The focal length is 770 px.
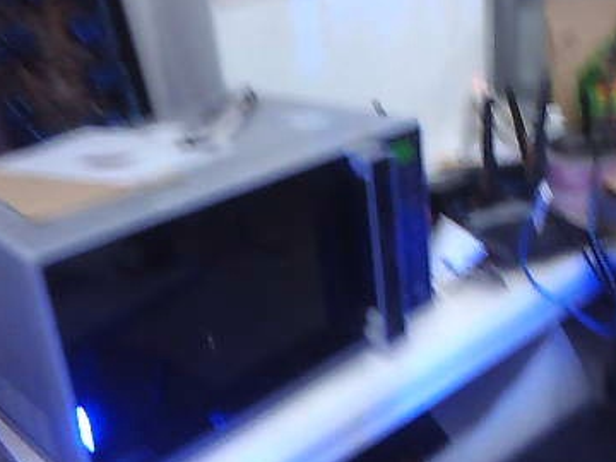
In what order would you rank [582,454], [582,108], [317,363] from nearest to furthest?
[317,363] → [582,454] → [582,108]

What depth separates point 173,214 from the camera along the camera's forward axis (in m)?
0.69

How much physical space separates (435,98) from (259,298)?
0.82 m

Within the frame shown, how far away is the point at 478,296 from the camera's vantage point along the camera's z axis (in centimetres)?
101.1

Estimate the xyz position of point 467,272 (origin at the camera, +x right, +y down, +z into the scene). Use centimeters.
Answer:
(21.8, 5.8, 104.7)

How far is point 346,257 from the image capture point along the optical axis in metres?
0.83

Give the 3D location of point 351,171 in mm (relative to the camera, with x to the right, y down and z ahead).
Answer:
(45, -61, 792)

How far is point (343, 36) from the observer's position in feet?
4.22

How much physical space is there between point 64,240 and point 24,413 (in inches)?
8.97

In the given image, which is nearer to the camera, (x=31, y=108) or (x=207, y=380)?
(x=207, y=380)

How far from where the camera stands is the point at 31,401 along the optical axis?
0.75 m

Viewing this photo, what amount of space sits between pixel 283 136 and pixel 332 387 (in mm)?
285

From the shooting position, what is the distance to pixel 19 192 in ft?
2.50

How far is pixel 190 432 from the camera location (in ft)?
2.49

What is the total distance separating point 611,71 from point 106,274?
3.275ft

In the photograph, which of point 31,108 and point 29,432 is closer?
point 29,432

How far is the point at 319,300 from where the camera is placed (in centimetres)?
81.9

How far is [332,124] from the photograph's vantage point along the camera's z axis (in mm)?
882

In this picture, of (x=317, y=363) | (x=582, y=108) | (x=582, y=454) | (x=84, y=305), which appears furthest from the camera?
(x=582, y=108)

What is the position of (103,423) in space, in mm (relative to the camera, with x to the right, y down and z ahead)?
(-174, 165, 697)

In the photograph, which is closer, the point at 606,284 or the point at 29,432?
the point at 29,432

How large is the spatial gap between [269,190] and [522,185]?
0.62 metres

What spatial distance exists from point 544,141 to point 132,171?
0.71 meters
